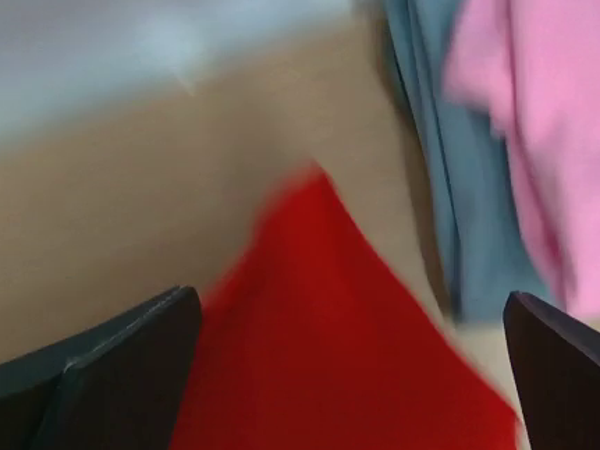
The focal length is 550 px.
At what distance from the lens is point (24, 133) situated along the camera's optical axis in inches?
15.12

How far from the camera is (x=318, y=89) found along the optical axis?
0.38 m

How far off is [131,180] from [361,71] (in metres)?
0.17

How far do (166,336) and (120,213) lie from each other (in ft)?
0.90

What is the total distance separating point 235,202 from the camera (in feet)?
1.24

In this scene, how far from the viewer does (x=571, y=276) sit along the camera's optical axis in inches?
10.81

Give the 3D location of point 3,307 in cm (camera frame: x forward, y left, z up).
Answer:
(38.4, 19.8, -5.5)

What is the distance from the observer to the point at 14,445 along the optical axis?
7.4 cm

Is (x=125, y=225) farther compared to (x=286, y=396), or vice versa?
(x=125, y=225)

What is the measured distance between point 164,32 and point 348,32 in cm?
12.3

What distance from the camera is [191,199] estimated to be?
1.247ft

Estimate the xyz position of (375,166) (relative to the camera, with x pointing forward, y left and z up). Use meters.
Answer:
(0.370, -0.052, 0.040)

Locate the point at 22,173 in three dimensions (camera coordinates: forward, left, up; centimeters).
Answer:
(39.3, 18.9, 3.5)

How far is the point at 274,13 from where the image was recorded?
0.35m

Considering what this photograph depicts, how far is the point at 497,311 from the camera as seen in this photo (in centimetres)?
31.9

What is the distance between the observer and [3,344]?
382mm

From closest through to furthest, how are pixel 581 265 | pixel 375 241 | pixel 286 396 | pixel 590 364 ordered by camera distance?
pixel 590 364, pixel 581 265, pixel 286 396, pixel 375 241

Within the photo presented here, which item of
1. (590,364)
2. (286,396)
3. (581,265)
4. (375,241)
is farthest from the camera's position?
(375,241)

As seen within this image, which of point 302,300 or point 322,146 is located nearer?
point 302,300

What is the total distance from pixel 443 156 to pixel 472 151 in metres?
0.02

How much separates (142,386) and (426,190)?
0.28m

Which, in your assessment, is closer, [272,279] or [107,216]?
[272,279]

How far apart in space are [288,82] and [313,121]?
0.108ft
